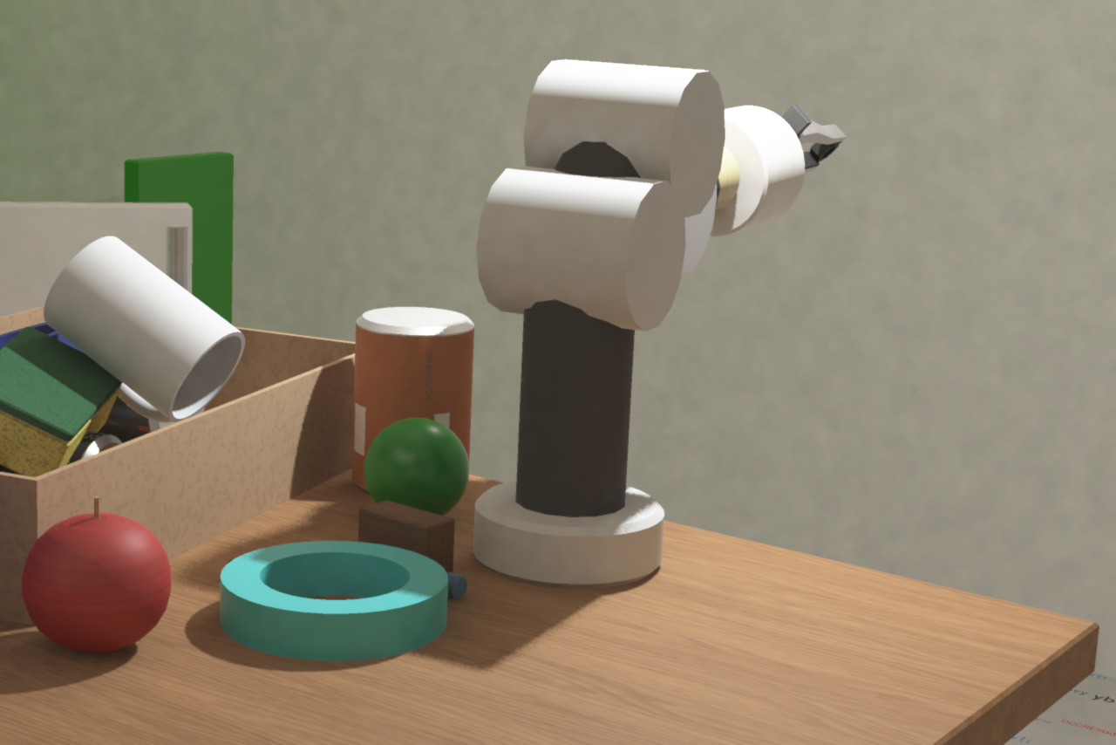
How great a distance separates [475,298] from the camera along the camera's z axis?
3.936 meters

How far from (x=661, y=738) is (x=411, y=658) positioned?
0.145 m

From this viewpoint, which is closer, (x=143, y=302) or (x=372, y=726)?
(x=372, y=726)

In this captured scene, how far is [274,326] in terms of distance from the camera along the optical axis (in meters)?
4.193

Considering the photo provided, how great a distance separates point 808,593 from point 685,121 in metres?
0.267

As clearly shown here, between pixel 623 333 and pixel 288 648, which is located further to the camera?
pixel 623 333

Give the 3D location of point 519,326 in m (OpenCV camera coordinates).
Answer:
(-0.078, -0.092, 3.898)

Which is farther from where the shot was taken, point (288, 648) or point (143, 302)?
point (143, 302)

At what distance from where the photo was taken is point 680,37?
3.624 meters

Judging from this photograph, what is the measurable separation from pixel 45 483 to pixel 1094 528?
107.51 inches

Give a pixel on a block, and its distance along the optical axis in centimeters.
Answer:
[409,530], 105.5 centimeters

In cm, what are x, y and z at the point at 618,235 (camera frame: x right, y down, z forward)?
(3.2, -7.1, 101.6)

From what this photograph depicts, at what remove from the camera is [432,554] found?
1.055 m

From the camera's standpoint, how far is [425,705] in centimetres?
89.0

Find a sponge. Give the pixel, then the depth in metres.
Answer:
[49, 401], 1.085 metres

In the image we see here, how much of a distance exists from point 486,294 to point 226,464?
0.188 meters

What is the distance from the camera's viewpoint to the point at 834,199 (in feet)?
11.588

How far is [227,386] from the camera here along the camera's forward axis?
1341 millimetres

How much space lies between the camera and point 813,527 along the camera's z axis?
3662mm
